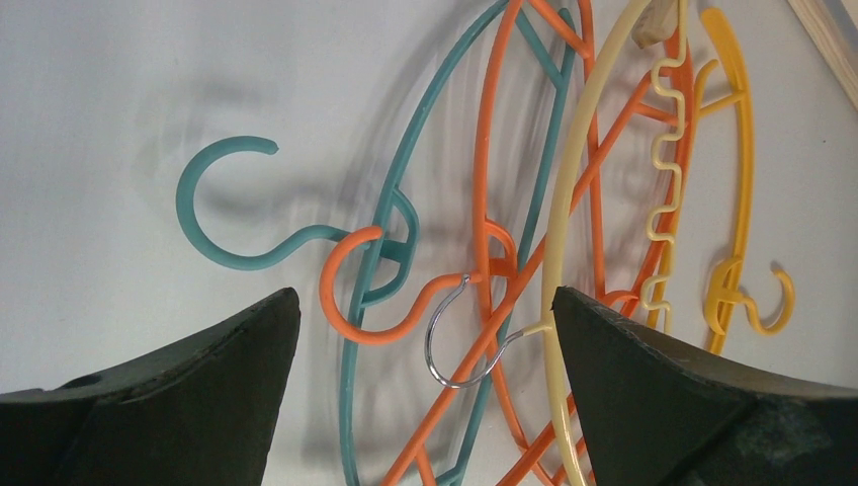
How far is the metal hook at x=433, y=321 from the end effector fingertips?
10.1 centimetres

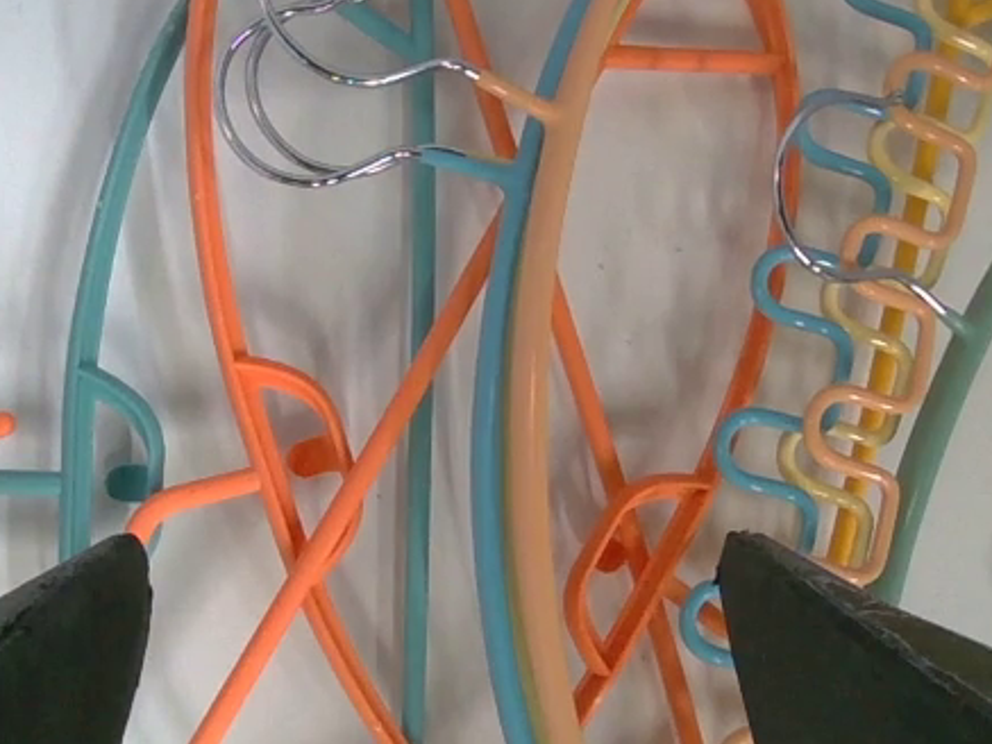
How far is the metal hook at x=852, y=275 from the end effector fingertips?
16.8 centimetres

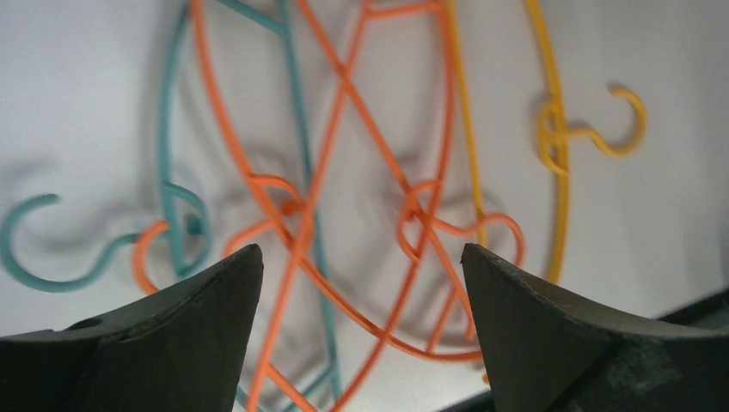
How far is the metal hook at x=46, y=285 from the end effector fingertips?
20.3 centimetres

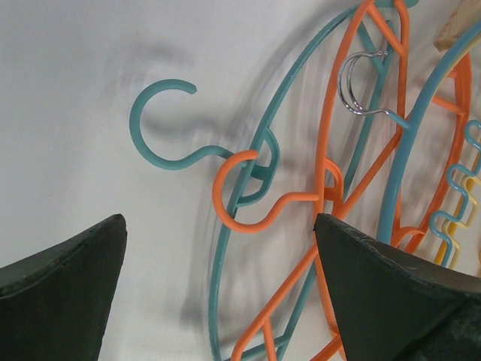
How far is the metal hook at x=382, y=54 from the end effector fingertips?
22.5 centimetres

